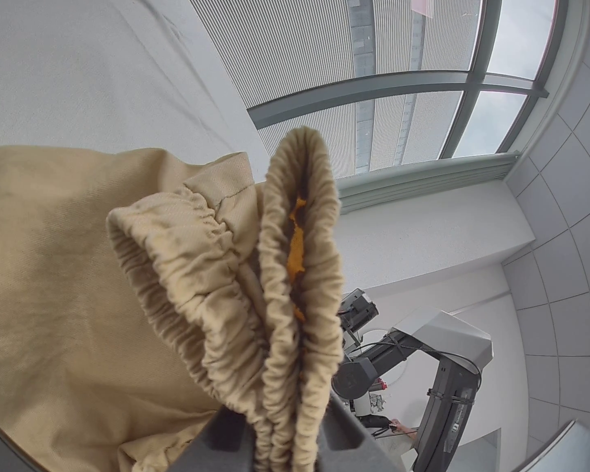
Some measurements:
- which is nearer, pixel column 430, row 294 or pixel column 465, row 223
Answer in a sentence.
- It looks like pixel column 465, row 223 is nearer.
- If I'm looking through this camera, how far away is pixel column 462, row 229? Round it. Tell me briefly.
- 179 cm from the camera.
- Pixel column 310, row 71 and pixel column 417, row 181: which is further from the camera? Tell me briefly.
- Pixel column 417, row 181, I'd say.
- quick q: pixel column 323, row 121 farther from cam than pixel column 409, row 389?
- No
